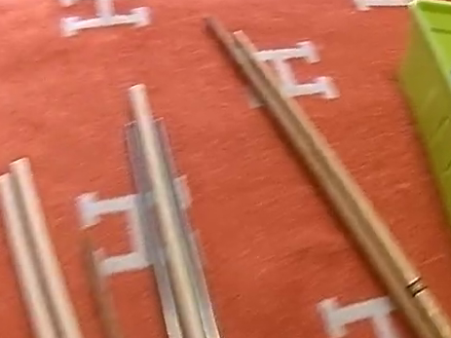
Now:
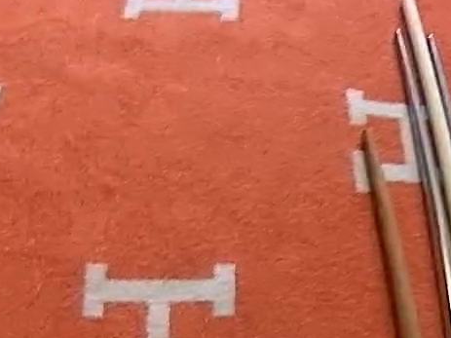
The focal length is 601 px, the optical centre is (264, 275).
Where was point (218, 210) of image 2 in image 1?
out of view
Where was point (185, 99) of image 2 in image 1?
out of view
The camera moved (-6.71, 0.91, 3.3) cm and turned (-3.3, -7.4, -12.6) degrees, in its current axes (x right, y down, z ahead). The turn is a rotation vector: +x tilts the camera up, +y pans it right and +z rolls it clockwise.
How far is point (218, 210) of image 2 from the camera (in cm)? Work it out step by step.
In image 1: out of view, so can't triangulate
Depth ≈ 19.2 cm
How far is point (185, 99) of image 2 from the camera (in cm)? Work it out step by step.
In image 1: out of view, so can't triangulate
Depth ≈ 20.7 cm
